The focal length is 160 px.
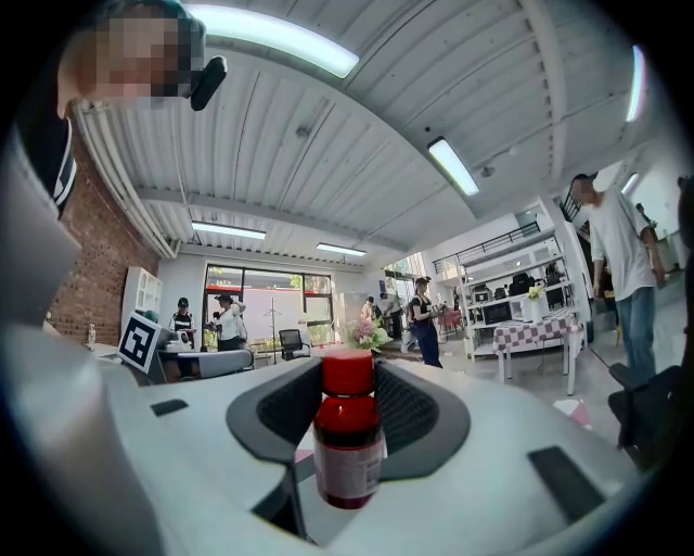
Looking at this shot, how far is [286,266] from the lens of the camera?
176.40 inches

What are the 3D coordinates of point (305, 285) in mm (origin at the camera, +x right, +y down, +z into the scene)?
(-1260, 350, 4722)

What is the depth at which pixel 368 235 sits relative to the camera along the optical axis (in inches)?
140.57

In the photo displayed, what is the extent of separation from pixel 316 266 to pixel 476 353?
14.478 feet

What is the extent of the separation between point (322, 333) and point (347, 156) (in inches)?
171.71

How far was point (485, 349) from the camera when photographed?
236.3 cm

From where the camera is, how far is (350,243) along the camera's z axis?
401.5 cm

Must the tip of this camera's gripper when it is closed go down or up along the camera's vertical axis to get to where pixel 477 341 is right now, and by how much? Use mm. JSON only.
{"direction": "down", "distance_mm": 1346}

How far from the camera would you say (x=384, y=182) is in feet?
7.22

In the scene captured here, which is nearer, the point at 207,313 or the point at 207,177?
the point at 207,177

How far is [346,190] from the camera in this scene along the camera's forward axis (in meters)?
2.31

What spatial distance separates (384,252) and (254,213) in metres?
3.53

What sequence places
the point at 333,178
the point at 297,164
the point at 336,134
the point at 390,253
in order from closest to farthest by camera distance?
the point at 336,134 < the point at 297,164 < the point at 333,178 < the point at 390,253

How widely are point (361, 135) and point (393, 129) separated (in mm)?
396

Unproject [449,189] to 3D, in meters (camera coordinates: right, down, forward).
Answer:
(1.553, -1.281, 2.109)

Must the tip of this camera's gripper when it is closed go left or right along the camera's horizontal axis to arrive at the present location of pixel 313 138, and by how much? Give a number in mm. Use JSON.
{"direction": "left", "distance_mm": 361}

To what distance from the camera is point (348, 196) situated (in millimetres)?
2426

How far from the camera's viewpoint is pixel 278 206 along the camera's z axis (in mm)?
2452

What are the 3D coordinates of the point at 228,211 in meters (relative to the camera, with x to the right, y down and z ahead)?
(-1.805, -0.934, 2.058)

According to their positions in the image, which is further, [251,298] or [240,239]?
[251,298]

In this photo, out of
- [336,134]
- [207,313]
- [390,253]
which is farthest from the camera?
[390,253]

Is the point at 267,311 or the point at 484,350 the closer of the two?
the point at 484,350

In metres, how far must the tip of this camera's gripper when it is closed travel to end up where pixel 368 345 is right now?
0.49

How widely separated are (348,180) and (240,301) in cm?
371.5

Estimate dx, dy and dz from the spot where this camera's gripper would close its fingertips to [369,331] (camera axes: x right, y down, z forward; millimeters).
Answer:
(81, 150, 439)

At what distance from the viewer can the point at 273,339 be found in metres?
3.58

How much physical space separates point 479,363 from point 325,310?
13.228 feet
